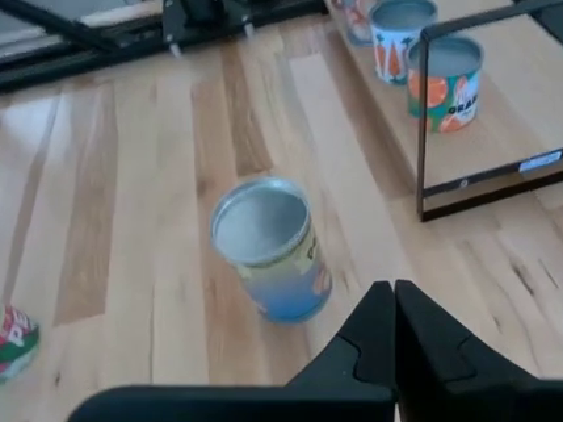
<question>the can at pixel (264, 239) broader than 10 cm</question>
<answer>No.</answer>
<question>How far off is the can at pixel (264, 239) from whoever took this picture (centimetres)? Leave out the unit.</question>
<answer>27.5</answer>
